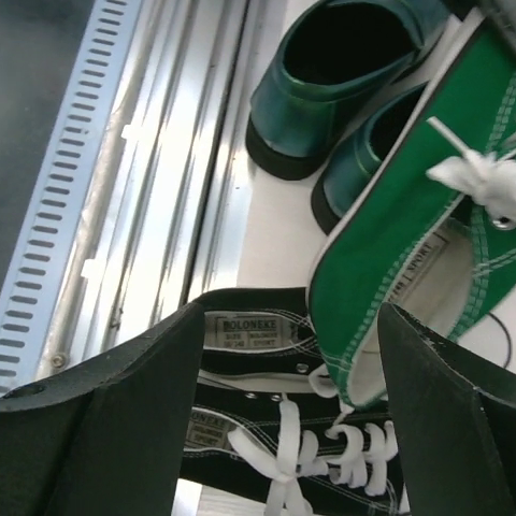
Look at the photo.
Quick check: if the gripper pushes 61 centimeters straight ahead, do the fingertips stop short of the dark green loafer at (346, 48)?
a) Yes b) No
=> b
Moving the dark green loafer toward the black sneaker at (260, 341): is that a move to the left or to the right in this view?
a) left b) right
=> a
Which way in the image, up or down, should the robot move the black sneaker to put it at the dark green loafer?
a) up b) down
=> a
